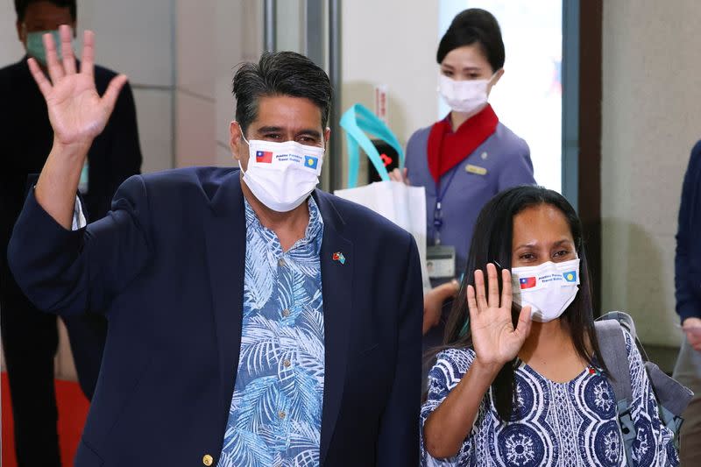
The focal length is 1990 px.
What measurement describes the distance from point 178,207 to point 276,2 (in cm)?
461

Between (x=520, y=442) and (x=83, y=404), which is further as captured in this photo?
(x=83, y=404)

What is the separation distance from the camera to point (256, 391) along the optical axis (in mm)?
4430

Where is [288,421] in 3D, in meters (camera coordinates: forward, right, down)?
(4.46, -0.14, 0.42)

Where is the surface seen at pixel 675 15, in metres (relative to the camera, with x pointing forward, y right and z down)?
(10.98, 1.79, -1.20)

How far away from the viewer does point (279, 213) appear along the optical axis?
15.9 ft

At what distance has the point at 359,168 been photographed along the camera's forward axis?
30.5 ft

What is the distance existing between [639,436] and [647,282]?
19.8 feet

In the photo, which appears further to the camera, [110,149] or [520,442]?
[110,149]

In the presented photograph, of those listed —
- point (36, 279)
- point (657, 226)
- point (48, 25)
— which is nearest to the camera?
point (36, 279)

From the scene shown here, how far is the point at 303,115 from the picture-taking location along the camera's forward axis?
4.78 meters

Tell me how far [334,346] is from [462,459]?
73 centimetres

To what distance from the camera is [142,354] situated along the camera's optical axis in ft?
14.2

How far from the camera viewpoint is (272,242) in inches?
187

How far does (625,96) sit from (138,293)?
738 cm

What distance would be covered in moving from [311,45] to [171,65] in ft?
6.69

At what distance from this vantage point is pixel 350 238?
493 cm

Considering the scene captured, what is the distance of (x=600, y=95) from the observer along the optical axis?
11.6m

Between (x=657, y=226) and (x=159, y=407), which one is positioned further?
(x=657, y=226)

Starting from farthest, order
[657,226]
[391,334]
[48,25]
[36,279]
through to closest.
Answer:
1. [657,226]
2. [48,25]
3. [391,334]
4. [36,279]

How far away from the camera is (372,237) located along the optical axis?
498cm

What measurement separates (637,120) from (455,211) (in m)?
4.06

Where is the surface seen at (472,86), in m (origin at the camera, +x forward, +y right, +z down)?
(7.75, 0.48, -0.57)
